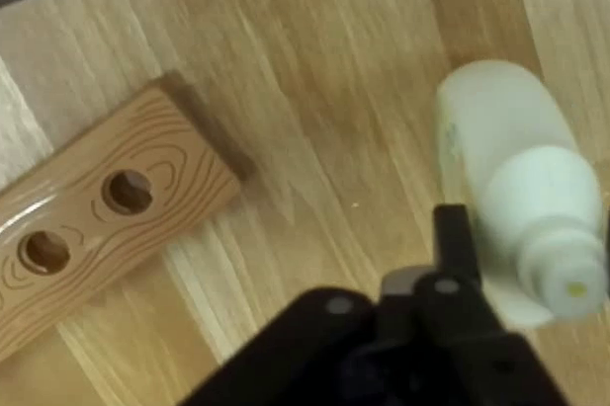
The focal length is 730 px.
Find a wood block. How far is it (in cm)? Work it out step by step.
Location: (85, 222)
Edge pixels: (3, 191), (81, 302)
Apparent size = √((81 − 3)² + (302 − 191)²) = 136 px
Physical size ≈ 3.9 cm
Distance = focal length × physical size / apparent size = 730 × 3.9 / 136 = 20.9 cm
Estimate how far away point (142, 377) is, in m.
0.232
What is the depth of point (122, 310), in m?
0.223
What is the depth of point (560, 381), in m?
0.262
